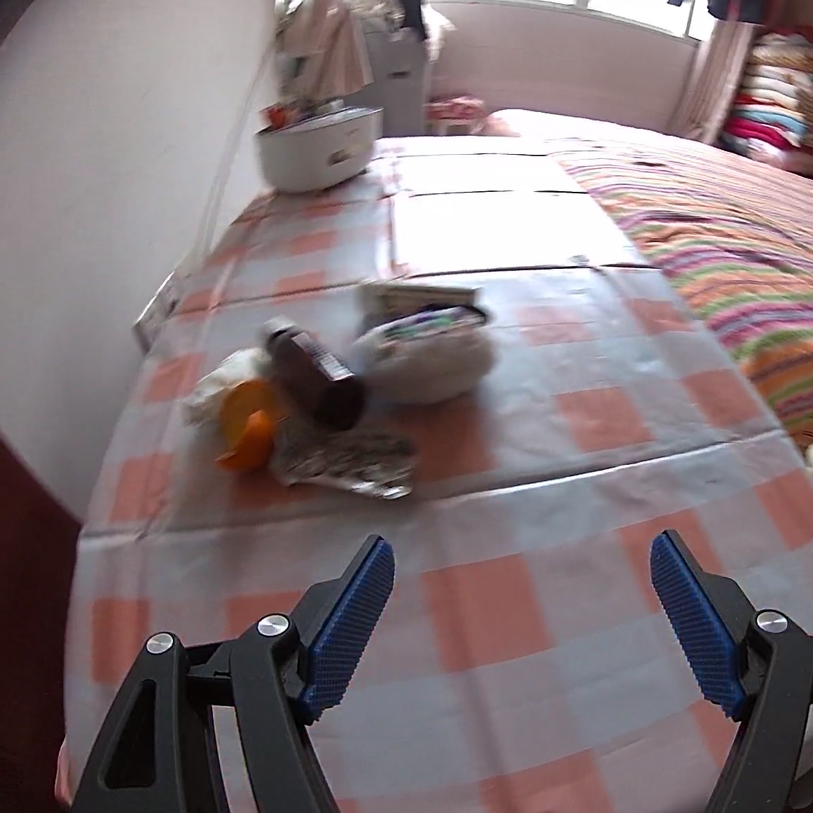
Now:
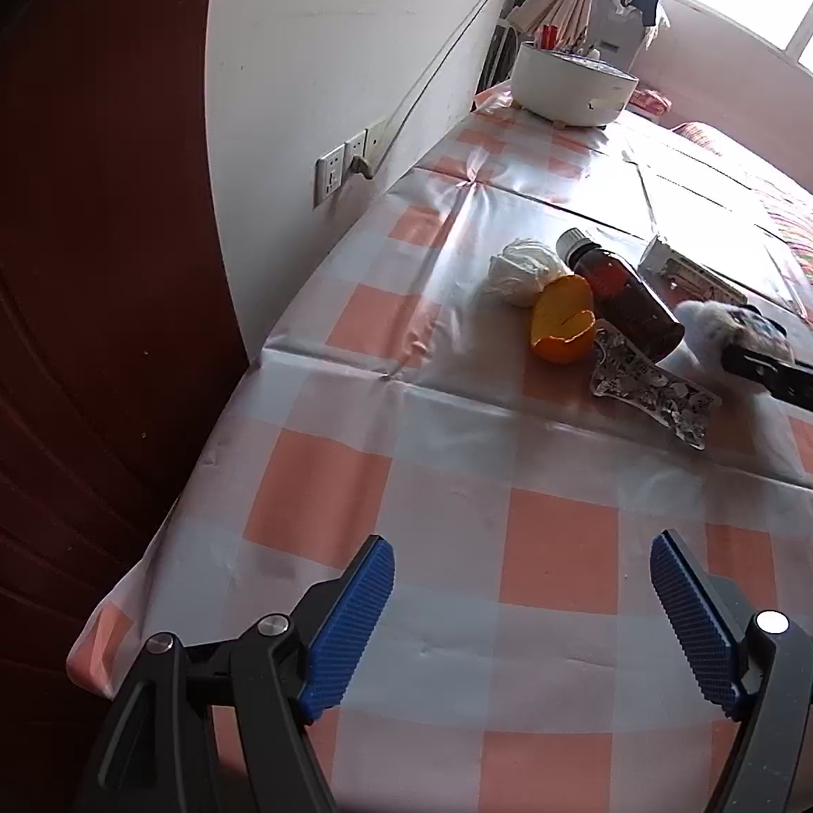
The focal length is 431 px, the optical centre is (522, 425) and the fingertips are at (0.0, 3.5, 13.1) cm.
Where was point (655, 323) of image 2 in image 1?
[318, 389]
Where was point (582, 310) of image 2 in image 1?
[252, 413]
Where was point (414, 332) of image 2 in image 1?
[157, 487]
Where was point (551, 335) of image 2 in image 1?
[224, 452]
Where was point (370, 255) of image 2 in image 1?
[131, 429]
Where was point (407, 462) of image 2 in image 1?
[160, 600]
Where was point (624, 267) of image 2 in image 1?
[297, 344]
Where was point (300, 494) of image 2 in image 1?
[110, 642]
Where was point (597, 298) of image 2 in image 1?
[284, 385]
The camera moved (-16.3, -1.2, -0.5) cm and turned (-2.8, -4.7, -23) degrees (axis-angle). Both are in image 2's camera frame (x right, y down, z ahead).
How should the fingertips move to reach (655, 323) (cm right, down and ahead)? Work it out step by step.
Same point in image 1: (318, 389)
Lens distortion: too large to triangulate
Estimated depth: about 24.9 cm
Right of the camera: about 8.1 cm
Down from the camera: about -6.2 cm
Offset = (right, down, depth) - fingertips = (8.1, -6.2, 24.9) - (0.0, 3.5, 13.1) = (8.1, -9.7, 11.8) cm
Between the fingers? no
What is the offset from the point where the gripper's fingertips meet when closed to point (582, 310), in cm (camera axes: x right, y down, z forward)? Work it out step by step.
Same point in image 1: (252, 413)
Lens distortion: too large to triangulate
Estimated depth: about 24.9 cm
Right of the camera: about 3.6 cm
Down from the camera: about -6.8 cm
Offset = (right, down, depth) - fingertips = (3.6, -6.8, 24.9) - (0.0, 3.5, 13.1) = (3.6, -10.3, 11.8) cm
Between the fingers? no
